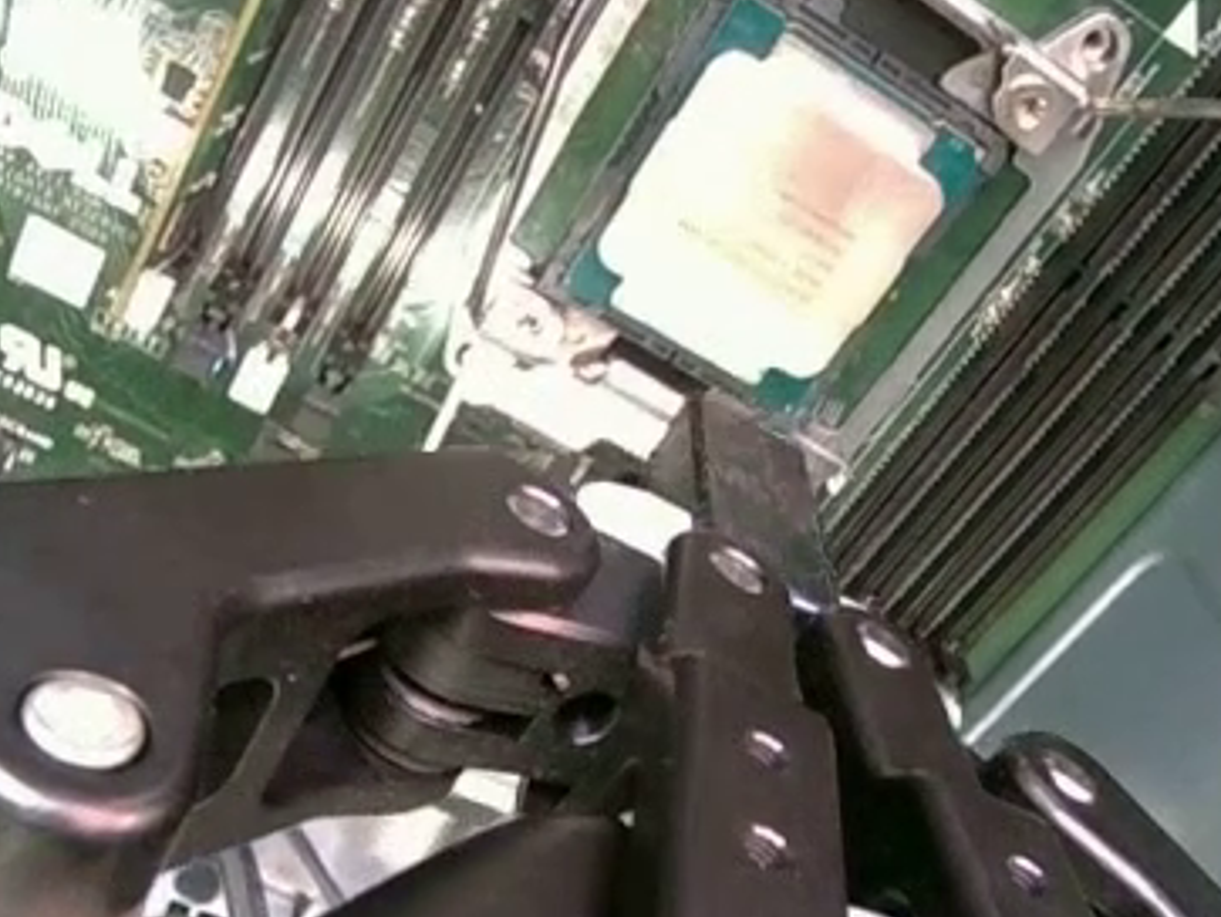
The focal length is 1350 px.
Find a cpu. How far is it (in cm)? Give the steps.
Position in the image: (790, 190)
Edges: (687, 345), (863, 81)
Span in the image = √((863 - 687)² + (345 - 81)²) = 317 px
Real span ≈ 4.8 cm
Depth = focal length × real span / span in the image = 1350 × 4.8 / 317 = 20.4 cm
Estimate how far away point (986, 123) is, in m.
0.202
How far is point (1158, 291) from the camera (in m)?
0.219
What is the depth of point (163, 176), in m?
0.211
